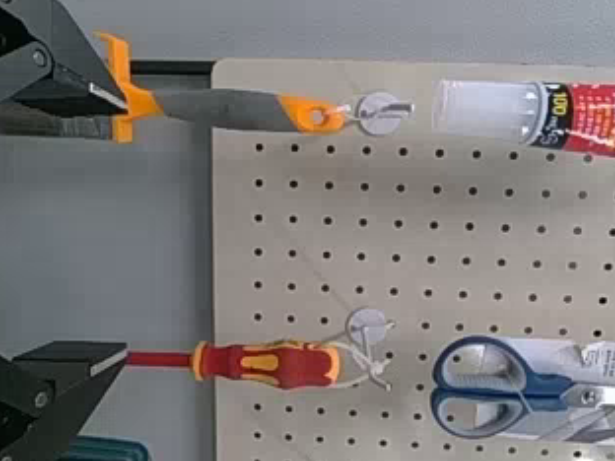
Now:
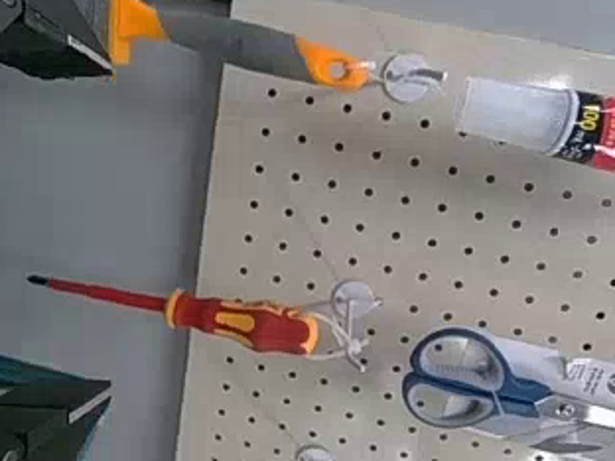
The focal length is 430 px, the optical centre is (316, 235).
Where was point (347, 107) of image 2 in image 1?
[330, 148]
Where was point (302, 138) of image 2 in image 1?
[294, 183]
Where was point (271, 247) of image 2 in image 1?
[280, 289]
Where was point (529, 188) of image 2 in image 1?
[509, 193]
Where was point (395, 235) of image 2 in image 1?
[395, 258]
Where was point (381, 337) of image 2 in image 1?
[400, 359]
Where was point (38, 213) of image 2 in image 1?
[52, 295]
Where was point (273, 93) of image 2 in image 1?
[260, 147]
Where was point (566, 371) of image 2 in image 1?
[582, 358]
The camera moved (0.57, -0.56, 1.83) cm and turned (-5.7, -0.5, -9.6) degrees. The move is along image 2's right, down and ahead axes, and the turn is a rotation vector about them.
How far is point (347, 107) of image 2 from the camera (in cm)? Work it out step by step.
Match in image 1: (330, 148)
Lens distortion: small
With the camera's turn undone = (330, 148) rotated by (5.7, 0.5, 9.6) degrees = (352, 107)
Shift in x = 352 - 347 = 5 px, too small to triangulate
Estimated depth ~ 31.6 cm
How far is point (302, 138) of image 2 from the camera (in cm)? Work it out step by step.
Match in image 1: (294, 183)
Lens distortion: small
With the camera's turn undone = (294, 183) rotated by (5.7, 0.5, 9.6) degrees = (310, 136)
Shift in x = 310 - 302 = 8 px, too small to triangulate
Estimated depth ~ 32.7 cm
